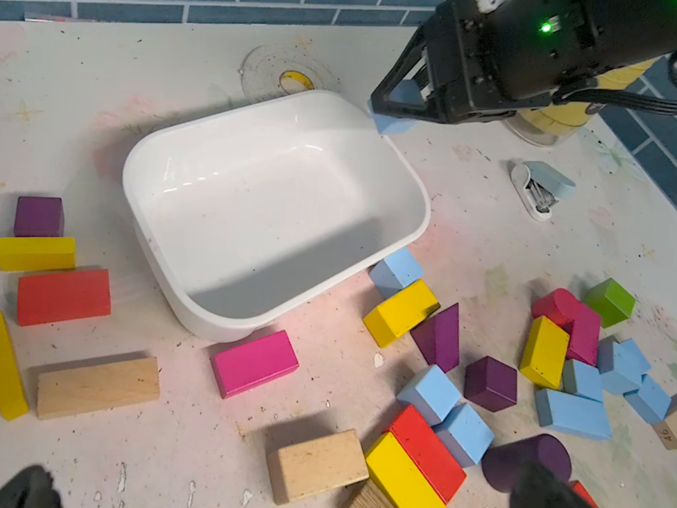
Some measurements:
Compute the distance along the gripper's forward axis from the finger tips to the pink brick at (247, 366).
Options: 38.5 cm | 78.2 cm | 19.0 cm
19.0 cm
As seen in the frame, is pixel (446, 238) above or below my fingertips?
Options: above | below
above
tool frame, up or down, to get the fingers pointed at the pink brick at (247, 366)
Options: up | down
down
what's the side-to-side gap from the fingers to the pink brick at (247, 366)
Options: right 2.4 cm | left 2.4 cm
left 2.4 cm
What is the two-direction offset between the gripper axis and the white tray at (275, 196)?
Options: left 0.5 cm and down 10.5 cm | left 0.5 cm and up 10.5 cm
left 0.5 cm and down 10.5 cm
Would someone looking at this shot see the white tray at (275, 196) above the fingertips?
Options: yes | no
yes
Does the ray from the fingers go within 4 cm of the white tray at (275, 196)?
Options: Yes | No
No
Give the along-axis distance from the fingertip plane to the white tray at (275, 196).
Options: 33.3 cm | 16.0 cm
33.3 cm
